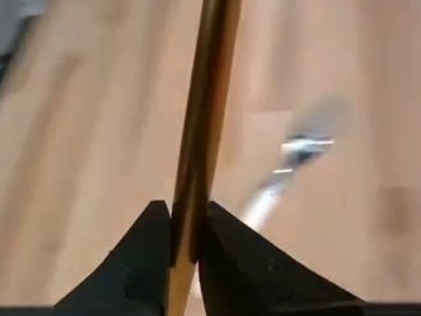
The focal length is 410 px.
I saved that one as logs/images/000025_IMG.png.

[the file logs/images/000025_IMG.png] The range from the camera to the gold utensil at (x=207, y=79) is 0.083 m.
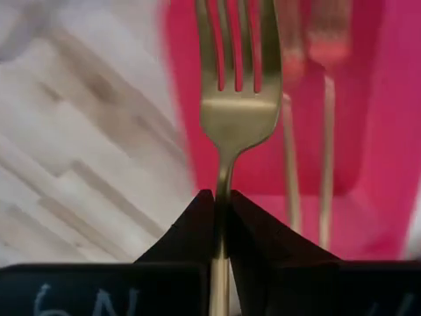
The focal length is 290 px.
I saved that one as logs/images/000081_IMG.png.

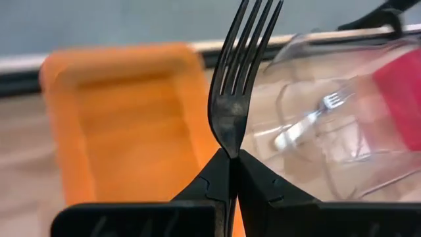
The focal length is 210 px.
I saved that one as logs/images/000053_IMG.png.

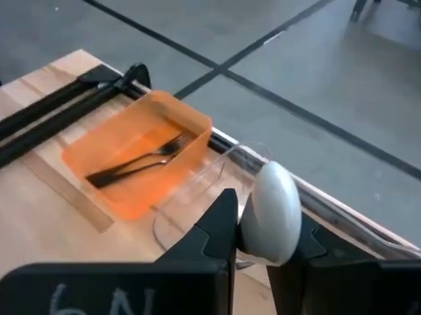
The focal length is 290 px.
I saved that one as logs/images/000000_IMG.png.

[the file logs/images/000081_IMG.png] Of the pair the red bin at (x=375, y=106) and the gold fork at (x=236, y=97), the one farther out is the red bin.
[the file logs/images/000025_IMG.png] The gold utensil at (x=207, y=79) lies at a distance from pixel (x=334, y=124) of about 0.247 m.
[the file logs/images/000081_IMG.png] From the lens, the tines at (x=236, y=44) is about 0.101 m away.
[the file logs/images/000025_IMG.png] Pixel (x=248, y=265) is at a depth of 0.074 m.
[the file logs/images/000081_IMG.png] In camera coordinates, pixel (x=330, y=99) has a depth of 0.208 m.
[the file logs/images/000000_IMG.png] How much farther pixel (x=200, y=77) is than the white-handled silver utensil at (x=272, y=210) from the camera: 1.864 m.
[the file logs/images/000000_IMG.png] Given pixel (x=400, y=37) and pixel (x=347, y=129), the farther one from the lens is pixel (x=400, y=37).
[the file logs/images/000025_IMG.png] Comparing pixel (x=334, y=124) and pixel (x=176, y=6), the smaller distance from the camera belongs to pixel (x=334, y=124).
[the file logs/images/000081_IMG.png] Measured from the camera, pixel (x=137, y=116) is 0.243 m away.
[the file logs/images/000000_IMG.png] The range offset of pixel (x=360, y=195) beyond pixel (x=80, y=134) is 0.888 m.
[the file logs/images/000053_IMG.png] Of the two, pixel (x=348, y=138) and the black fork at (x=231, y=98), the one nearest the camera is the black fork at (x=231, y=98).
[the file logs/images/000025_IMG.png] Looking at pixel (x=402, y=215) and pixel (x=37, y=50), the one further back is pixel (x=37, y=50).
